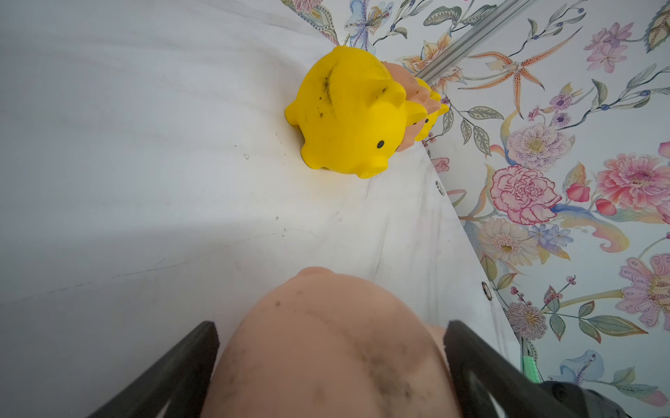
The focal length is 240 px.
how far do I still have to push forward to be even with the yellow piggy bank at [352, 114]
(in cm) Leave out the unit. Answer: 13.8
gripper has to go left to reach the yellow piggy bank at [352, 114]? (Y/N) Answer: N
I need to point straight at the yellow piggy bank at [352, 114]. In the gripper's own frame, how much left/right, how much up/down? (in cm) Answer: 1.6 to the right, 6.3 up
